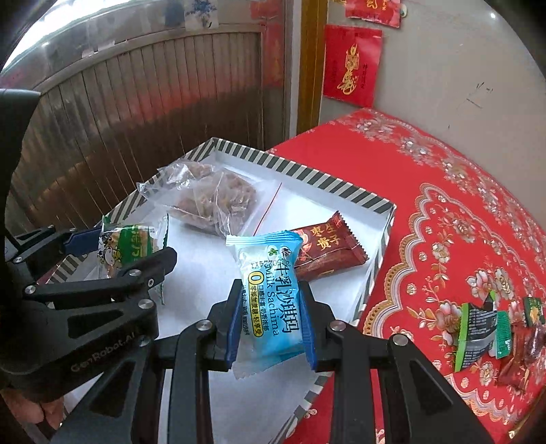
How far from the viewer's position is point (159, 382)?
0.056 meters

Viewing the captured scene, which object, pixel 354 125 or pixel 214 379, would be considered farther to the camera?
pixel 354 125

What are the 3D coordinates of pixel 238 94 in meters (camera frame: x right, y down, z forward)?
(-0.077, -0.324, 0.421)

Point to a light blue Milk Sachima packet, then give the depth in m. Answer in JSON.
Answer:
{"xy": [273, 301], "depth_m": 0.103}

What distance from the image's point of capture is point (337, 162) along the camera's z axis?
27.4 cm

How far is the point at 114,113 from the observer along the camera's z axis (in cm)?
23.9

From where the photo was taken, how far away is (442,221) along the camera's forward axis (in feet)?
0.674

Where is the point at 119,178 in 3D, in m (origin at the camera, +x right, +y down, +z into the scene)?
(-0.290, -0.100, 0.316)

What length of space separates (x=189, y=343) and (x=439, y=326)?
0.194m

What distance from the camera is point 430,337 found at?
0.122 meters

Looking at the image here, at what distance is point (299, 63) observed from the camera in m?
0.451

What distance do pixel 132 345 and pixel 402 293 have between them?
0.631 feet

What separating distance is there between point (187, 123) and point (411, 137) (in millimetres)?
498

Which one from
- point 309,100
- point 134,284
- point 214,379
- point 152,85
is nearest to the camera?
point 134,284

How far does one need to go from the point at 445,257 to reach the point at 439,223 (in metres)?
0.055

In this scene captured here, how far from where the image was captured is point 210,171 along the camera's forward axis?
182 mm

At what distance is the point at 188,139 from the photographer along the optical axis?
398 millimetres

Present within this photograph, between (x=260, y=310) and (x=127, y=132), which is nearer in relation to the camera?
(x=260, y=310)
